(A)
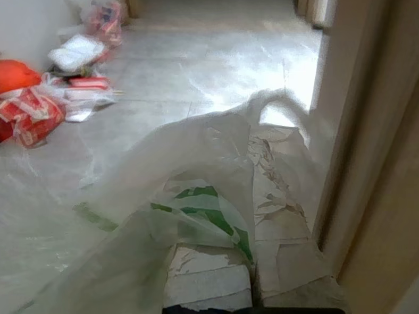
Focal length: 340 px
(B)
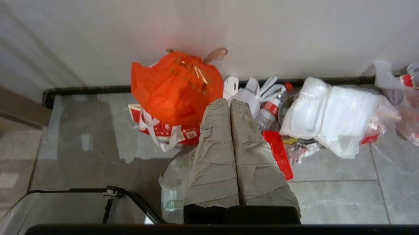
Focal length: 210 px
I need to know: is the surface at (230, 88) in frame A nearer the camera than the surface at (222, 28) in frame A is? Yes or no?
Yes.
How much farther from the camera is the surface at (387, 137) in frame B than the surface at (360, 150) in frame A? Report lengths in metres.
0.43 meters.
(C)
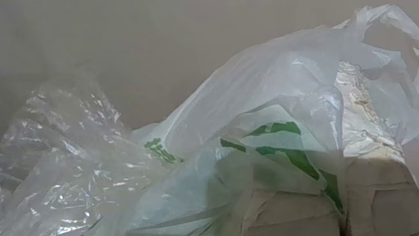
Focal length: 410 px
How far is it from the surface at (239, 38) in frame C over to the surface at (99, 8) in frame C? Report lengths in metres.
0.21 meters.
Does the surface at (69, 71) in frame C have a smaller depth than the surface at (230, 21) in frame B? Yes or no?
No.
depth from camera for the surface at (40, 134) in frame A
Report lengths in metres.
1.36 meters.
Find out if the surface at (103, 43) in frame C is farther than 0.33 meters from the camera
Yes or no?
Yes.
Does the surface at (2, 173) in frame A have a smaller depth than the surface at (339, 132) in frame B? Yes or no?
No.
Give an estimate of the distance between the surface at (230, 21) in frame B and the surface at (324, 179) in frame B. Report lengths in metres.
0.59 meters.
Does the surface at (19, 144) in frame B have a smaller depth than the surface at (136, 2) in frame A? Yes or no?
Yes.
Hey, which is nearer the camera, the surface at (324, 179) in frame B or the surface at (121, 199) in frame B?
The surface at (121, 199) in frame B.
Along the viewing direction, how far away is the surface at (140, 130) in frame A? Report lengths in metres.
1.40 meters.
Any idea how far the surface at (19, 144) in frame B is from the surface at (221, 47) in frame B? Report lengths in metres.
0.83 meters.
